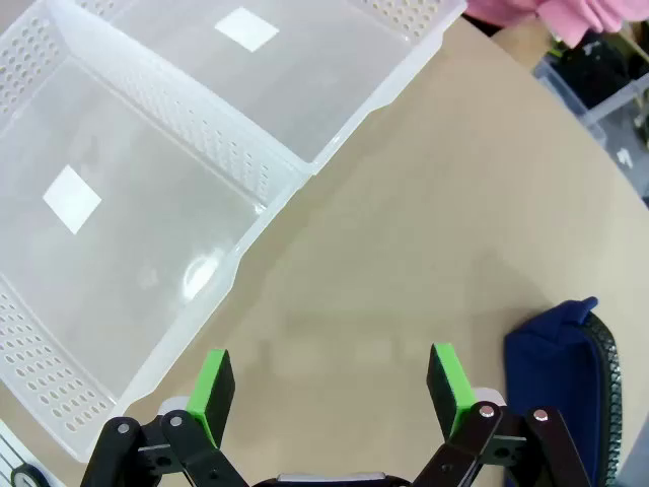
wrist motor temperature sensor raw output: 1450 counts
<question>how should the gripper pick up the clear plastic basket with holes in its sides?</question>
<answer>grip it gently by the rim and keep it level as you lift.</answer>
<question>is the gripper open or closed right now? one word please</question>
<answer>open</answer>
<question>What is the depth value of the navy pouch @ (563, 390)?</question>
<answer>8.8 in from the camera.</answer>
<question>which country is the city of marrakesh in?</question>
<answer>marrakesh is in morocco.</answer>
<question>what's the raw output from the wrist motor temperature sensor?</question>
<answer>it's reading 1450 counts.</answer>
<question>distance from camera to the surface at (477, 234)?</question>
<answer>I'd estimate 11.4 in.</answer>
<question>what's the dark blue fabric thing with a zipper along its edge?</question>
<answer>a zippered pouch</answer>
